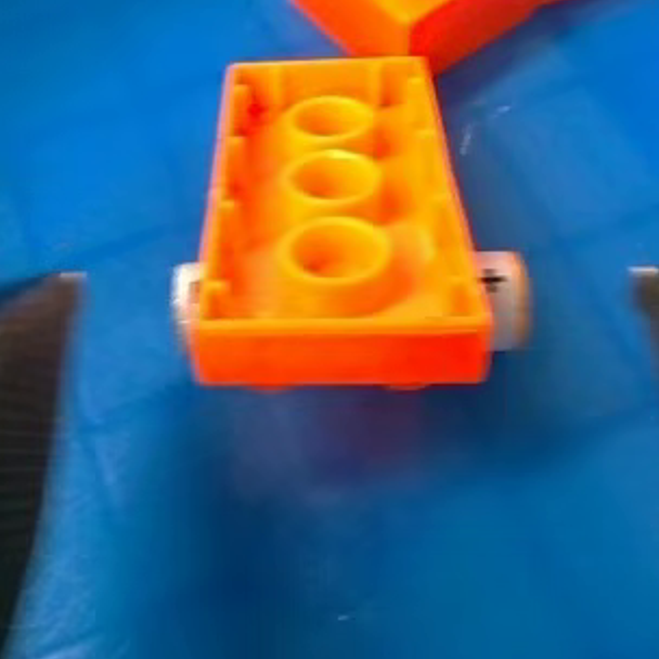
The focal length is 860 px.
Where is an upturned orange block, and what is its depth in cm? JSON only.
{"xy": [339, 217], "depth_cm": 10.7}
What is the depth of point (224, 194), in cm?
11.1
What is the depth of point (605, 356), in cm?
12.0
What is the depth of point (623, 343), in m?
0.121
